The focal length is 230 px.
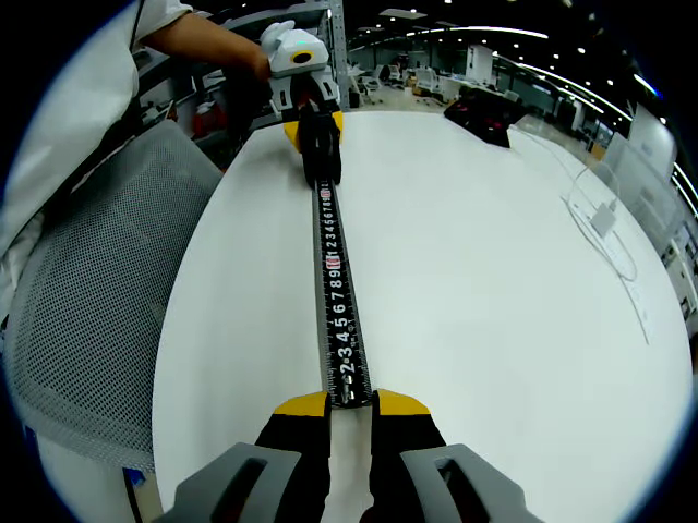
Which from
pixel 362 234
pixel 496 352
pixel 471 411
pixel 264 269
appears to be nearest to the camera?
pixel 471 411

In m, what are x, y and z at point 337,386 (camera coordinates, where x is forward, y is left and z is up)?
(0.116, 0.008, -0.060)

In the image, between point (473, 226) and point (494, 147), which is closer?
point (473, 226)

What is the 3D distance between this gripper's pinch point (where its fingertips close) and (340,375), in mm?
14

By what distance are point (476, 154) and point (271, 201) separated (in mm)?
354

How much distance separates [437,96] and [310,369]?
454.7 cm

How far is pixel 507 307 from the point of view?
0.514ft

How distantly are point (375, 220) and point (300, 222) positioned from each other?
74 mm

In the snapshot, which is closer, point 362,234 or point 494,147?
point 362,234

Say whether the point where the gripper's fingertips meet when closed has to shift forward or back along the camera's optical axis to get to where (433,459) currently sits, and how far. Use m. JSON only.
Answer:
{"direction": "back", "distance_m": 0.078}

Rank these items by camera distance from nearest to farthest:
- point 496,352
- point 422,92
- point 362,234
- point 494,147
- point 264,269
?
point 496,352 → point 264,269 → point 362,234 → point 494,147 → point 422,92

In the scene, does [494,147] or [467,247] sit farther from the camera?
[494,147]

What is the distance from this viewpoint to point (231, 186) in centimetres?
27.8

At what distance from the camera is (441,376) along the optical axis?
131mm

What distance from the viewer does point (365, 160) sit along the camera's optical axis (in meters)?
0.296

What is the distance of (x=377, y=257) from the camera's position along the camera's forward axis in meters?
0.190

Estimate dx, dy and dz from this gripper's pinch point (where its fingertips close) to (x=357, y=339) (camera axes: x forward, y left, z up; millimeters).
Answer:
(9, 1, 24)

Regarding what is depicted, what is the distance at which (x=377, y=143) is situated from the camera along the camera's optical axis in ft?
1.113

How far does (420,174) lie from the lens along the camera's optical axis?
272mm

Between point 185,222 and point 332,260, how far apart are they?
23.7 cm

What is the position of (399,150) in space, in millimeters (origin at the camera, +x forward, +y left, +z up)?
(318, -74, 197)

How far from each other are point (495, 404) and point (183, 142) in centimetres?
49.2

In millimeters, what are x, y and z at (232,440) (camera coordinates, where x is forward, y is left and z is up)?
(105, 77, -106)

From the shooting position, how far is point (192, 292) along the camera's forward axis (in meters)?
0.174

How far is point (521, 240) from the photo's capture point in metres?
0.201

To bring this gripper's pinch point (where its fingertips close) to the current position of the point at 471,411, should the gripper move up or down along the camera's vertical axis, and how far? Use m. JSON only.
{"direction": "down", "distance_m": 0.024}

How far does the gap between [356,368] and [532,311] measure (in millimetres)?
158
